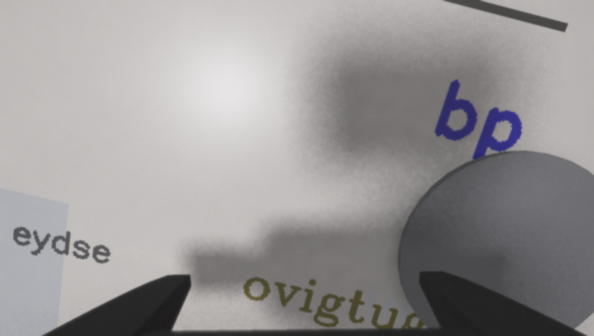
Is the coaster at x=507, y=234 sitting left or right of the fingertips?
The coaster at x=507, y=234? right.

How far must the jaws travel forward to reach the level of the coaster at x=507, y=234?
16 millimetres ahead.

